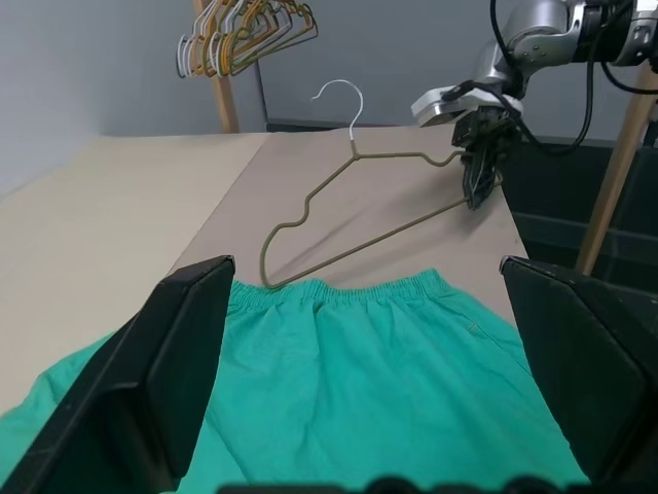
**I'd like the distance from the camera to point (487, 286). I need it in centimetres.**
37.7 centimetres

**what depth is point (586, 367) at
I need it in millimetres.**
70 millimetres

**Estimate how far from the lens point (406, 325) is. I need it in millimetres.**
322 millimetres

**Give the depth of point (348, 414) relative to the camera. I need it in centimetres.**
27.5 centimetres

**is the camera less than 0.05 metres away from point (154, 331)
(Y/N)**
N

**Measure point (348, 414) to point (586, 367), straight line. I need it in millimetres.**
226 millimetres

